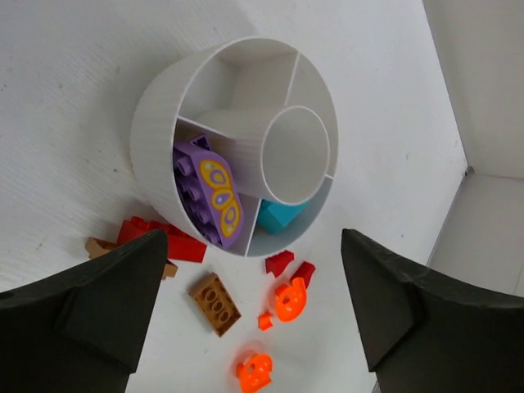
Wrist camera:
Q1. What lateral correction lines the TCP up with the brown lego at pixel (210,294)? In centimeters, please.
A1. It's 4.7cm to the left.

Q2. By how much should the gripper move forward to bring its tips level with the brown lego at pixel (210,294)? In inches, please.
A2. Something like 1.8in.

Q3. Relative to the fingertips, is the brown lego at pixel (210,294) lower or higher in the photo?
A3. In the photo, the brown lego at pixel (210,294) appears lower than the fingertips.

